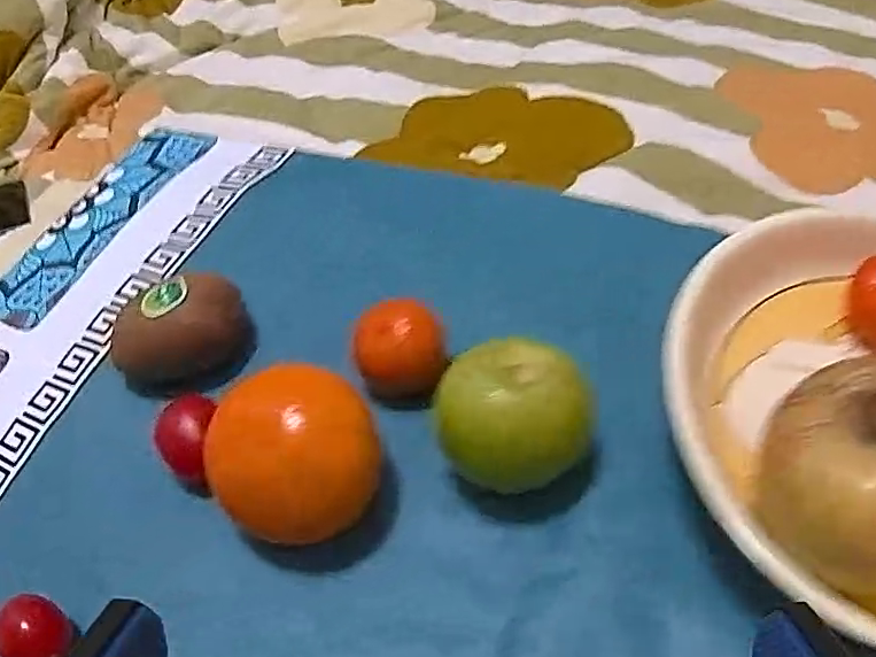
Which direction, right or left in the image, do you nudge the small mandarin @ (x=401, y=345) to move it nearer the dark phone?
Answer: left
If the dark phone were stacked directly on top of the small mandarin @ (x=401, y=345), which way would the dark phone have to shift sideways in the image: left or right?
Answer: right
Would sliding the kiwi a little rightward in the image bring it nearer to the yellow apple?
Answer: yes
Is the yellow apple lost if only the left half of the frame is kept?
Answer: yes
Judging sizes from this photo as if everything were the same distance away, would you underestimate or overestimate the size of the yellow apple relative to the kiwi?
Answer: overestimate
